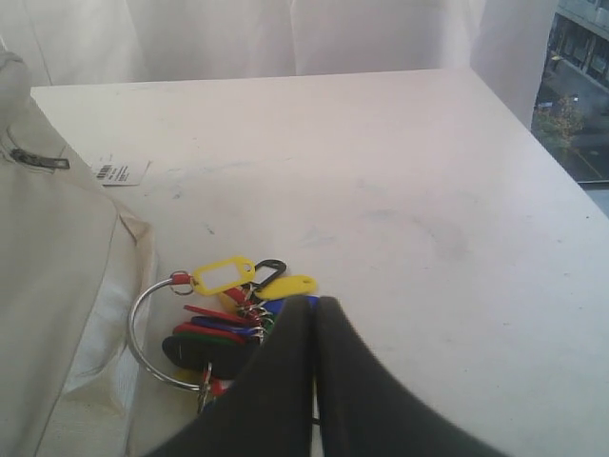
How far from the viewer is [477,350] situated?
11.86 inches

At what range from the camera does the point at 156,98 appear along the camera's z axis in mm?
660

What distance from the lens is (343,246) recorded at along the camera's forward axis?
0.388m

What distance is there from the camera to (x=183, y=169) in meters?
0.498

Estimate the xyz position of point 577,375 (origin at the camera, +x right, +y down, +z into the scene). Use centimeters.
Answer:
(16.4, 10.0, 28.5)

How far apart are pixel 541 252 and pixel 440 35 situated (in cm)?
47.3

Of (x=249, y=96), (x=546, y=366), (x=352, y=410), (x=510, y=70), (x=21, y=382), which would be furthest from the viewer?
(x=510, y=70)

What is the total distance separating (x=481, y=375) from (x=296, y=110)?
0.415 meters

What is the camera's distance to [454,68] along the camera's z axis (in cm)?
72.3

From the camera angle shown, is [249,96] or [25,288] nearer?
[25,288]

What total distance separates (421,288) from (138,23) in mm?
612

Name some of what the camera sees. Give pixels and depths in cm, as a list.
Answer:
- tags [219, 324]: 30.0 cm
- table [400, 191]: 45.1 cm
- bag [48, 267]: 28.4 cm

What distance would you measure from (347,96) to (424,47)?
0.191m

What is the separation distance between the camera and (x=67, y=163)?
37.4 cm

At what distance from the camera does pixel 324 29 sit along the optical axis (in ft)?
2.380

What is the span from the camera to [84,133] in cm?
57.5

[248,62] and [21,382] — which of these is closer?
[21,382]

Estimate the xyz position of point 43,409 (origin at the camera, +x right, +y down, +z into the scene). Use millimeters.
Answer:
(-136, 105, 247)
